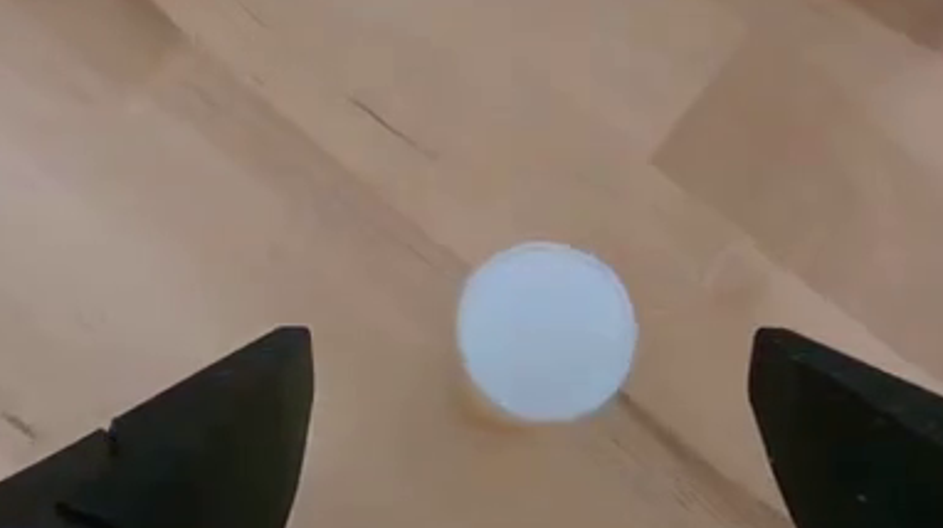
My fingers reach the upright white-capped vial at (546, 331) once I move 0.1cm right, 0.2cm up and 0.3cm forward.
